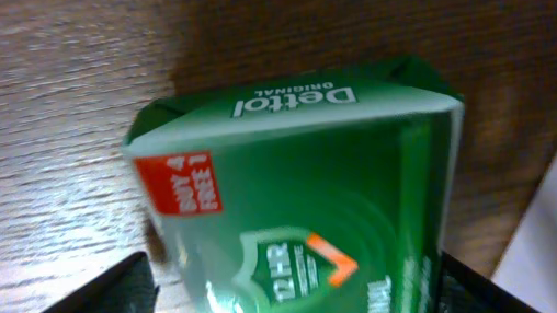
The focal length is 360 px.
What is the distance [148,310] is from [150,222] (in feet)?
0.077

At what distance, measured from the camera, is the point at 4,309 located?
4.40 inches

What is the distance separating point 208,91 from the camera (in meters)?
0.076

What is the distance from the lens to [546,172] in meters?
0.088

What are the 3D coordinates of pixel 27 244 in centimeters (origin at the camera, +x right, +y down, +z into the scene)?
(-6.8, 2.4, 9.9)

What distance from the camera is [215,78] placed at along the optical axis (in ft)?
0.247

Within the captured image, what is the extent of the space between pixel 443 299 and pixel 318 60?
0.061 meters

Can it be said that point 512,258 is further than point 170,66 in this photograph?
Yes

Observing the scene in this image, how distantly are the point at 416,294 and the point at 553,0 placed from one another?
0.216 feet

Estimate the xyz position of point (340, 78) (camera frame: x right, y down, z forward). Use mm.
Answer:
(12, -15, 68)

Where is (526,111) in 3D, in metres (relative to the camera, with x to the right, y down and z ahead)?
(0.058, -0.011, 0.080)

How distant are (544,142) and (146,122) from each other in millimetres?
91

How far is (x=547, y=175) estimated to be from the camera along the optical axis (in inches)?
3.42

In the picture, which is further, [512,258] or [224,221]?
[512,258]

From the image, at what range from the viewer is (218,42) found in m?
0.072

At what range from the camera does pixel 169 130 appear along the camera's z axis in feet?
0.189

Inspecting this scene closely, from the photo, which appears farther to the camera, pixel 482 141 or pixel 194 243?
pixel 482 141

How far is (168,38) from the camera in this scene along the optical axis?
0.071 m

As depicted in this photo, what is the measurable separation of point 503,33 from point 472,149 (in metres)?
0.028

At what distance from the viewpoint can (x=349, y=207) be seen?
6.0cm

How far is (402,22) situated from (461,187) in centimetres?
4.7
